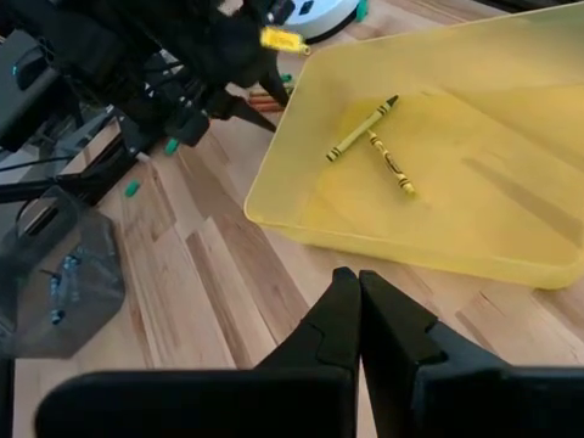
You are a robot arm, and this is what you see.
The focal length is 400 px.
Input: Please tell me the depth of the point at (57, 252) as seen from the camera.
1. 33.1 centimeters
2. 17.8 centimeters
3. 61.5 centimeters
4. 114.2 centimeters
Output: 3
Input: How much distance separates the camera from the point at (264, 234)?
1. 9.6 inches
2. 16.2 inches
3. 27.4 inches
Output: 2
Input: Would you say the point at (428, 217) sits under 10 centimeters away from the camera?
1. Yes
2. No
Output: 2
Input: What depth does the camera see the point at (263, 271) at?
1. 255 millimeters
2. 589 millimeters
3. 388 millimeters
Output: 3
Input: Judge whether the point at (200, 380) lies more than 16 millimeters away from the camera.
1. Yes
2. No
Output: 1
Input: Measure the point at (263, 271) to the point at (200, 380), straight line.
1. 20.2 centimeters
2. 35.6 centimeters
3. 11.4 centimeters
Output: 2
